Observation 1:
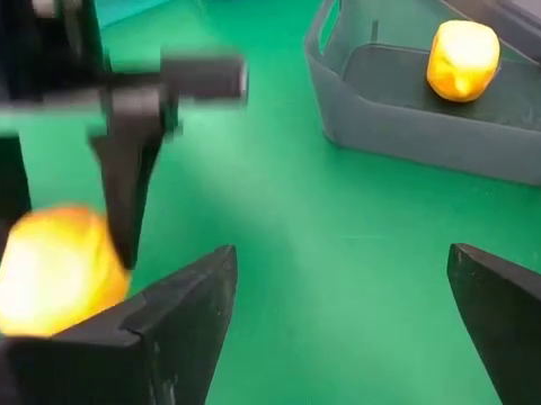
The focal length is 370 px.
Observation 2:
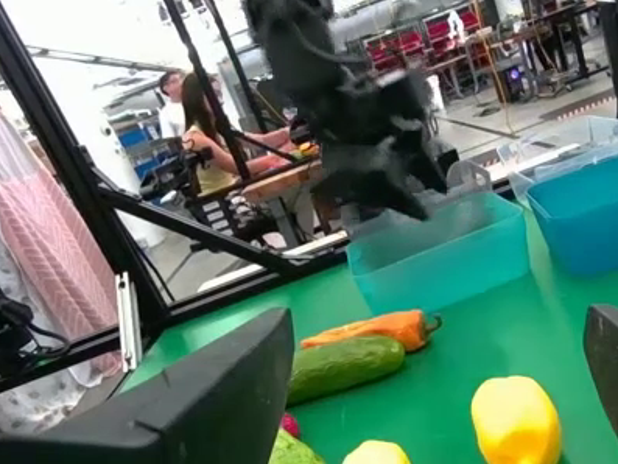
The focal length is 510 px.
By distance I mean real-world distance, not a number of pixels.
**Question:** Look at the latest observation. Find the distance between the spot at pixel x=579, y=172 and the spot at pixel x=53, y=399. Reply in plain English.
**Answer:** ~387.6 cm

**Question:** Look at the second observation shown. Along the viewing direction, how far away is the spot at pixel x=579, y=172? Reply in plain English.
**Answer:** 60.5 cm or so.

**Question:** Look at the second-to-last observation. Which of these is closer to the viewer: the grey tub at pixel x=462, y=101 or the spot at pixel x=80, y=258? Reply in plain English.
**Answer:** Looks like the spot at pixel x=80, y=258.

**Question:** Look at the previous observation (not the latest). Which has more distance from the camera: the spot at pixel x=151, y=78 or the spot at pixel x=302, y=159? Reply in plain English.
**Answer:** the spot at pixel x=302, y=159

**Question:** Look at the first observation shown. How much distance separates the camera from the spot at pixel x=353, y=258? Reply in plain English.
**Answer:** It's 24.5 cm away.

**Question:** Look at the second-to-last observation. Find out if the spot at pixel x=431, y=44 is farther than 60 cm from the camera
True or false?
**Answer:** false

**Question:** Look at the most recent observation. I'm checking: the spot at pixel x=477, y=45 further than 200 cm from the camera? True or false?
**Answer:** true

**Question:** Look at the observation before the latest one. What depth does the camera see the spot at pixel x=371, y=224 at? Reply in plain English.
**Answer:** Around 25.6 cm.

